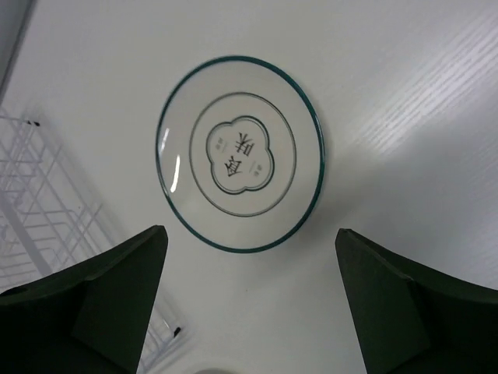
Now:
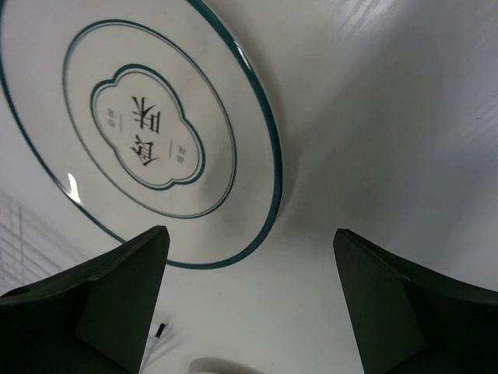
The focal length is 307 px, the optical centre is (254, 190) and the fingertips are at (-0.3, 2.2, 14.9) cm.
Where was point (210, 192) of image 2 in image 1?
[267, 198]
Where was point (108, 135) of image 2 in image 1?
[212, 154]
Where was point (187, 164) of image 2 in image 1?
[259, 177]
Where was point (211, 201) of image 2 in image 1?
[265, 205]
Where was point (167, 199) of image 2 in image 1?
[234, 201]
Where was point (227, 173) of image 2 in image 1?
[283, 186]
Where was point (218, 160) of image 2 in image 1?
[280, 177]
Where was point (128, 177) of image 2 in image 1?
[213, 183]
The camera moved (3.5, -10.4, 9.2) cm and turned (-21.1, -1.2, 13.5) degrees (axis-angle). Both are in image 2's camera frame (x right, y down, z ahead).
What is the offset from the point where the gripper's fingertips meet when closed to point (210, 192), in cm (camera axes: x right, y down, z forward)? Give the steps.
In image 1: (267, 198)
Lens distortion: small
With the camera's turn undone = (267, 198) rotated by (21.1, 1.2, -13.5) degrees = (262, 77)
Parallax in y = 77 − 192 = -115 px
Pixels from centre = 77 − 190 = -113 px
Depth = (focal length × move down − pixels from centre × move ahead) / parallax = (307 × (-10.4) − (-113) × 9.2) / (-115) = (-3192.8 − (-1039.6)) / (-115) = -2153.2 / (-115) = 18.7 cm
Right of the camera = (x − centre x) × depth / focal length = (210 − 254) × 18.7 / 307 = -2.7 cm
Down from the camera = (y − centre y) × depth / focal length = (192 − 190) × 18.7 / 307 = 0.1 cm
From the fingertips = (right, down, depth) − fingertips = (-2.7, 0.1, 18.7) − (-0.3, 2.2, 14.9) = (-2.4, -2.1, 3.8) cm
Between the fingers? no
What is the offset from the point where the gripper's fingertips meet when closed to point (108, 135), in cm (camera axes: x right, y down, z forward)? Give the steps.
In image 1: (212, 154)
Lens distortion: small
With the camera's turn undone = (212, 154) rotated by (21.1, 1.2, -13.5) degrees = (192, 42)
Parallax in y = 42 − 135 = -93 px
Pixels from centre = 42 − 190 = -148 px
Depth = (focal length × move down − pixels from centre × move ahead) / parallax = (307 × (-10.4) − (-148) × 9.2) / (-93) = (-3192.8 − (-1361.6)) / (-93) = -1831.2 / (-93) = 19.7 cm
Right of the camera = (x − centre x) × depth / focal length = (108 − 254) × 19.7 / 307 = -9.4 cm
Down from the camera = (y − centre y) × depth / focal length = (135 − 190) × 19.7 / 307 = -3.5 cm
From the fingertips = (right, down, depth) − fingertips = (-9.4, -3.5, 19.7) − (-0.3, 2.2, 14.9) = (-9.1, -5.7, 4.8) cm
Between the fingers? no
